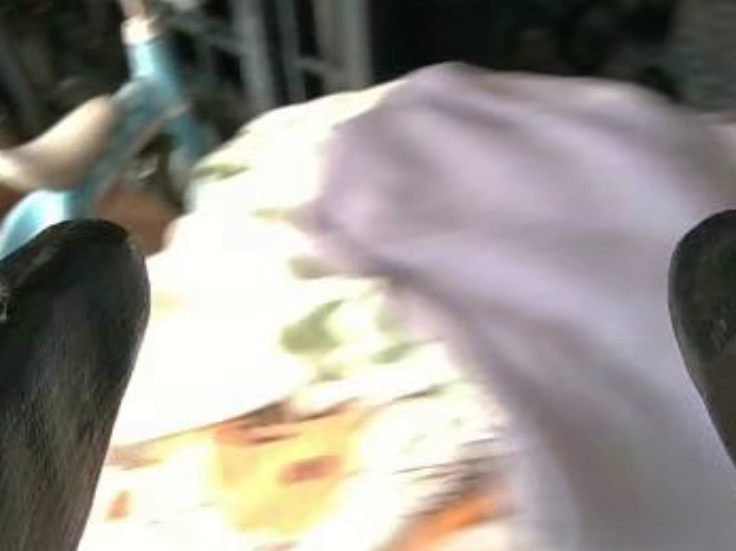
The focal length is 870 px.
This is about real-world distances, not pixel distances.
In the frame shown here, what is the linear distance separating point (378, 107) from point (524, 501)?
19.2 centimetres

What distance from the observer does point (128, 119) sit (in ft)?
4.145

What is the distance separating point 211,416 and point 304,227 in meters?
0.077

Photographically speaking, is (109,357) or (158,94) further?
(158,94)

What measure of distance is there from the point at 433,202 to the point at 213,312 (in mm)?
85

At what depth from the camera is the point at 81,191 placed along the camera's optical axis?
3.998ft

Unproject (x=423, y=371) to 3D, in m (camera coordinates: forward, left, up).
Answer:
(0.253, -0.016, -0.028)

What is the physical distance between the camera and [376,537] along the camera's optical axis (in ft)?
0.748

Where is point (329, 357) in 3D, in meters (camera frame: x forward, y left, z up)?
(0.275, 0.012, -0.026)

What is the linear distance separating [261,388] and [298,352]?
1.6 cm

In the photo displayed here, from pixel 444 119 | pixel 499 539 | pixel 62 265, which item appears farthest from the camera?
pixel 444 119

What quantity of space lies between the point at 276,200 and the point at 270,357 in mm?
80

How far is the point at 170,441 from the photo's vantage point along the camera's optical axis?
28.3cm

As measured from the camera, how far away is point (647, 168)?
281 millimetres

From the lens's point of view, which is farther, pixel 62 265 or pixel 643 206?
pixel 643 206

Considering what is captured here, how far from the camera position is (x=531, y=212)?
0.283 meters

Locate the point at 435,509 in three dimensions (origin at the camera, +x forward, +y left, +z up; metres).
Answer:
(0.228, -0.018, -0.061)

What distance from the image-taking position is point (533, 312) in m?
0.256

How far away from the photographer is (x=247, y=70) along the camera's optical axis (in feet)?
4.315

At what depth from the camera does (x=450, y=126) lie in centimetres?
32.7

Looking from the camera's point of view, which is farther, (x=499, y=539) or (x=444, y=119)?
(x=444, y=119)

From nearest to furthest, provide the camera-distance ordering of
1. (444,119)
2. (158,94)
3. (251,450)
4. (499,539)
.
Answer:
(499,539) → (251,450) → (444,119) → (158,94)

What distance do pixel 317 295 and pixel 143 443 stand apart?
7.5 centimetres
